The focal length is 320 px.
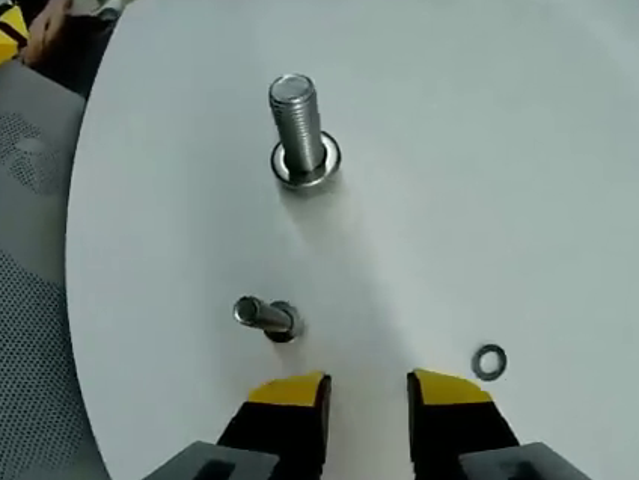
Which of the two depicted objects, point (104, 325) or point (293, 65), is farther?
point (293, 65)

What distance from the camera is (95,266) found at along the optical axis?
17.6 centimetres

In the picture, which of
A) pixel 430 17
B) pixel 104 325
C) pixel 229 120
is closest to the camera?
pixel 104 325

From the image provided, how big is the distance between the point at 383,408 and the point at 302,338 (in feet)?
0.170

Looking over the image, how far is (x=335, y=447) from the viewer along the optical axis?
5.11 inches

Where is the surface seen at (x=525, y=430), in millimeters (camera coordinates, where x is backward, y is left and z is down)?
(-118, -104, 102)

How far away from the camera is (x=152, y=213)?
183mm

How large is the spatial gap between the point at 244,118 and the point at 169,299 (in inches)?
4.88

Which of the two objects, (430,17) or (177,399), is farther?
(430,17)

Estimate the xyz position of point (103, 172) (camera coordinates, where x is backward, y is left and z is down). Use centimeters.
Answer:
(-20.2, 17.0, -5.0)

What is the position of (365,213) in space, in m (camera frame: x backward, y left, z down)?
(-0.167, -0.024, -0.014)

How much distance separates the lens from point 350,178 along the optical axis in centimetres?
17.5

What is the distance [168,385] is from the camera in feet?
0.482

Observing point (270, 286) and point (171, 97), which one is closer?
point (270, 286)

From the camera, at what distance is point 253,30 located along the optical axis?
0.778 ft

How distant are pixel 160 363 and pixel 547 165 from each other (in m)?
0.265

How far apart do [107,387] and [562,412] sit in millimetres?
265

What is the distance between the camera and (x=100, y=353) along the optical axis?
0.512 ft

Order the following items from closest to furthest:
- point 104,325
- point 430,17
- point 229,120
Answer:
point 104,325 < point 229,120 < point 430,17

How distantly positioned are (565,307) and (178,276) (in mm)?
219

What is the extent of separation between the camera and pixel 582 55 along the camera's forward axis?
0.201 m

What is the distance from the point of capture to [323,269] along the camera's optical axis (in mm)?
160

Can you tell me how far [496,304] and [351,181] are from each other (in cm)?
10.3
